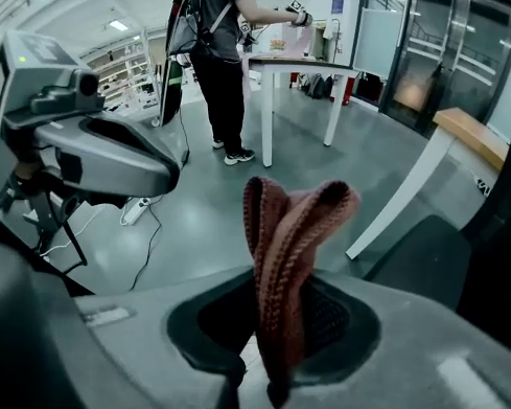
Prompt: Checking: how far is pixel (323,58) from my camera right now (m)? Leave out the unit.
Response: 2.08

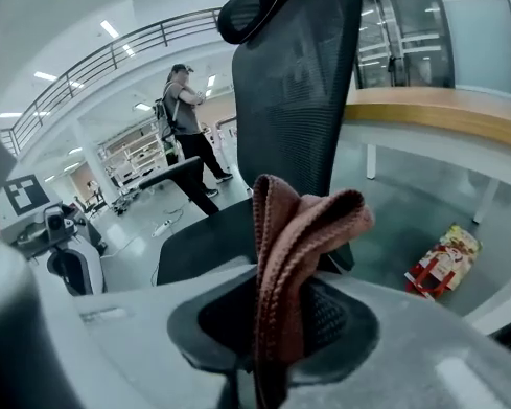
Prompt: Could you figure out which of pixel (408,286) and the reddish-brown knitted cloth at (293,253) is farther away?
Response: pixel (408,286)

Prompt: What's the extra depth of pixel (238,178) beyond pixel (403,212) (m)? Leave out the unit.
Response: 1.32

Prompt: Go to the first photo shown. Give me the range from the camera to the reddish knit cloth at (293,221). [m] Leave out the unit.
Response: 0.08

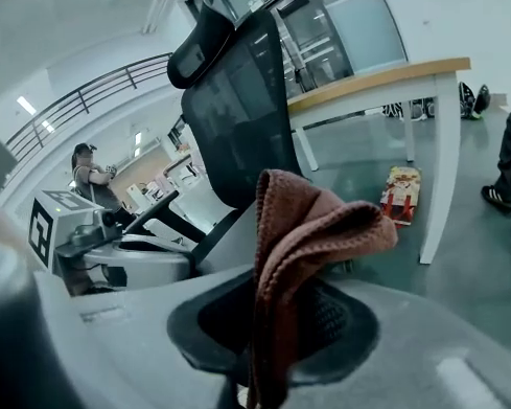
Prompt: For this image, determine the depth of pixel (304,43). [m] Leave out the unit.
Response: 1.77

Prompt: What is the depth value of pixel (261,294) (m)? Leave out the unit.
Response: 0.08

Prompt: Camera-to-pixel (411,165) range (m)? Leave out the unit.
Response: 0.83

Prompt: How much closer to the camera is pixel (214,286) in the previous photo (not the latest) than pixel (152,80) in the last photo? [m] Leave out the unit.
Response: 2.94

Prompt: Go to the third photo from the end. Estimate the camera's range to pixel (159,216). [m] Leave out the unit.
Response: 1.02

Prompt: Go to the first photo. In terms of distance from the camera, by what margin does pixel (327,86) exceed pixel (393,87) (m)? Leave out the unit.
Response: 0.66

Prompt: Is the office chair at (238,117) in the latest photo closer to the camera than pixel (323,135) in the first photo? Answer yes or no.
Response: Yes.

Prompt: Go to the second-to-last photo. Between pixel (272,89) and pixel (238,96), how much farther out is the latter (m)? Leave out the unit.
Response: 0.18

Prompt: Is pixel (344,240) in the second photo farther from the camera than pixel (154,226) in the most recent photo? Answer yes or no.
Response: No.

